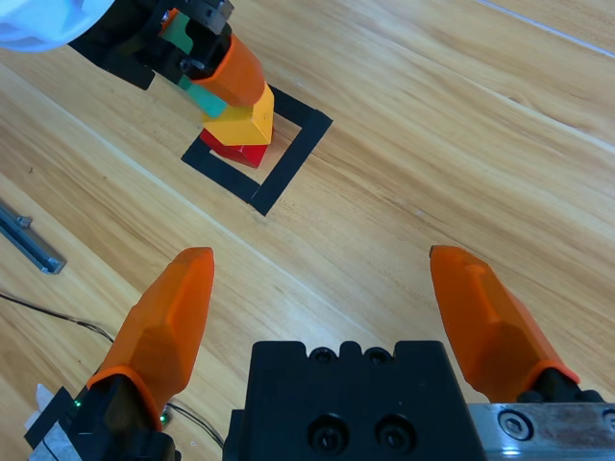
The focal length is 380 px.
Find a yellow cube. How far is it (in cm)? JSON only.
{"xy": [240, 125], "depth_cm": 26.0}
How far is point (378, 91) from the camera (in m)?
0.323
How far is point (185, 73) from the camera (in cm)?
18.2
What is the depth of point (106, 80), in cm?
38.3
